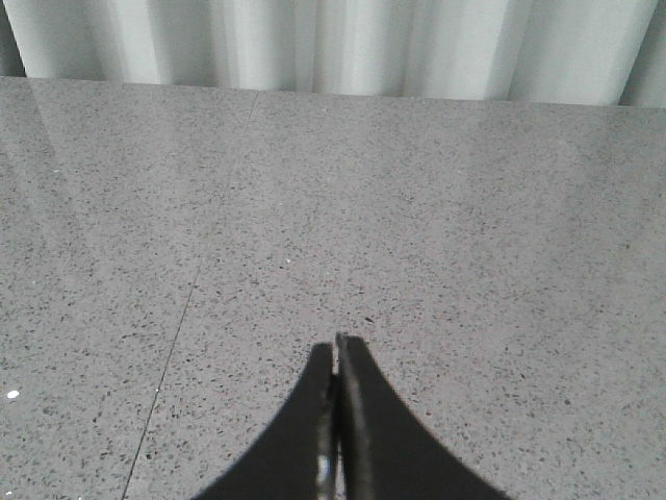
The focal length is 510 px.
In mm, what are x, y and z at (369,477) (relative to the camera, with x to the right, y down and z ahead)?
(5, 30, 66)

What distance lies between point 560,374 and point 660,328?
0.300 ft

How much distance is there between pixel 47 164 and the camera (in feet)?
1.570

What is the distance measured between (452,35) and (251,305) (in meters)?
0.426

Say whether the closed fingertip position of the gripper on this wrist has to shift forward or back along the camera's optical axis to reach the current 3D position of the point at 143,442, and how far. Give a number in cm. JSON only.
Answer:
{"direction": "forward", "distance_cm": 15.7}

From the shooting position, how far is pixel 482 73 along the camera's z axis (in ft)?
2.023

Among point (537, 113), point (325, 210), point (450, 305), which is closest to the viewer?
point (450, 305)

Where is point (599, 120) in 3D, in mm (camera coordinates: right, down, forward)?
(312, -135, 596)

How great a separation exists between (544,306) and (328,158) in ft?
0.805

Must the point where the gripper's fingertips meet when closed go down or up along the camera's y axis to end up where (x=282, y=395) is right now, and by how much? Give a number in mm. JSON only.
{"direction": "down", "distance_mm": 59}

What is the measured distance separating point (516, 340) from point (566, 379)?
0.121ft

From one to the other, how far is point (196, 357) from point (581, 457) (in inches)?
8.84

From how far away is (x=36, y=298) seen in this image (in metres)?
0.349

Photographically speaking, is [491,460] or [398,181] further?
[398,181]

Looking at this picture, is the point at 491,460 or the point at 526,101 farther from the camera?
the point at 526,101

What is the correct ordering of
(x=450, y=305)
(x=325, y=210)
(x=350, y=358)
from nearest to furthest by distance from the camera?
1. (x=350, y=358)
2. (x=450, y=305)
3. (x=325, y=210)

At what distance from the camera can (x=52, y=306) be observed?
1.127 feet

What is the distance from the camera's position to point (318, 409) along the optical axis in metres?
0.083

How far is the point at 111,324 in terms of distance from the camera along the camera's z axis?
1.094 ft

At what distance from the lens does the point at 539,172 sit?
502 mm

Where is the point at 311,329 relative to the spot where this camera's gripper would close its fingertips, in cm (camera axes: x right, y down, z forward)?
(-1.5, 2.8, 22.0)

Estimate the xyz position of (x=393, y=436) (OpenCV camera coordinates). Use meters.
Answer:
(0.009, 0.029, 0.075)

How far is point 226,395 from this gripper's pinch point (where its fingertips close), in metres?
0.200

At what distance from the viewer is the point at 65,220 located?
1.360ft

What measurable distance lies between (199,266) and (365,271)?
0.405 feet

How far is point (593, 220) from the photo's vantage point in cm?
44.4

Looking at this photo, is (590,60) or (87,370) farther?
(590,60)
